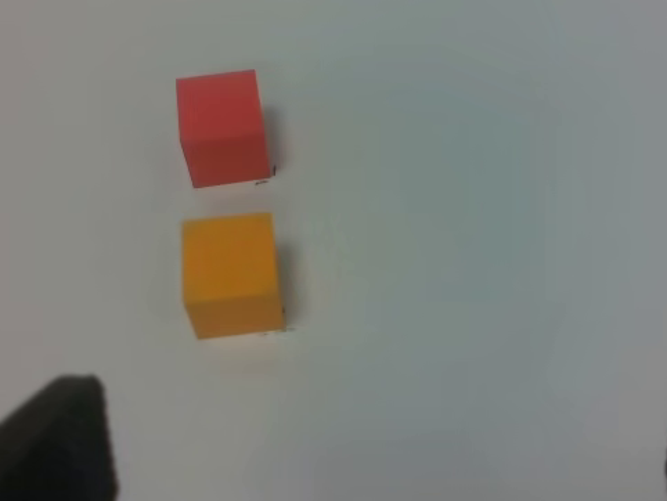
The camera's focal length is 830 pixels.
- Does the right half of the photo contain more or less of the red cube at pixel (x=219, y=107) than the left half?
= less
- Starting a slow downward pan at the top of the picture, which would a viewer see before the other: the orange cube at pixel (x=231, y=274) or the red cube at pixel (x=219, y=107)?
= the red cube
